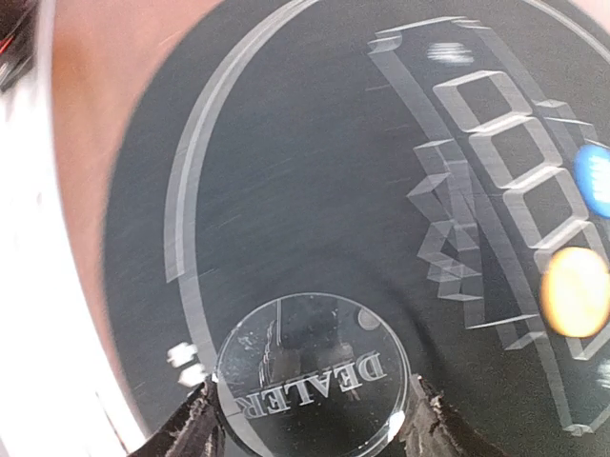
<question>distance from camera to the spot at pixel (240, 201) in centimetres? No need to be exact. Number only.</question>
<answer>15</answer>
<question>Find the distance between the spot at pixel (572, 250) and the spot at pixel (42, 245). (Unit: centimetres) No need to be exact. Number only.</question>
<answer>30</answer>
<question>Taking depth into account, what's the distance between the spot at pixel (235, 197) and the spot at pixel (330, 114) in centimetres? No need to be exact. Number only.</question>
<answer>6</answer>
<question>Estimate the distance that separates the spot at pixel (372, 433) and the spot at pixel (240, 201). (Unit: centimetres) No need to be exact. Number only.</question>
<answer>11</answer>
<question>How far does the camera sit from the spot at pixel (372, 433) in centimetres? No need to be exact. Number only.</question>
<answer>7</answer>
<question>Depth estimate for the spot at pixel (330, 114), please. (Unit: centimetres) No need to be exact. Number only.</question>
<answer>16</answer>
<question>How far from the camera would you say the spot at pixel (491, 254) is in centimetres? No need to be exact. Number only.</question>
<answer>14</answer>
